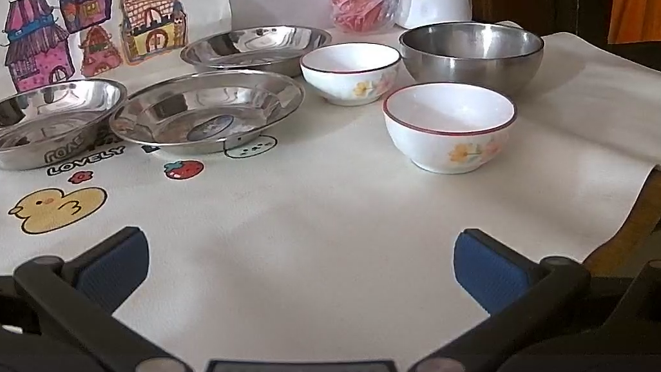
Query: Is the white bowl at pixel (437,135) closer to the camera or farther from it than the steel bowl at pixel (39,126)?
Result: closer
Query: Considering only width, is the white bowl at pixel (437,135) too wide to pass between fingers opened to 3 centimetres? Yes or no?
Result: yes
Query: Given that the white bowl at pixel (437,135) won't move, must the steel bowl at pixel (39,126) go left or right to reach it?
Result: right
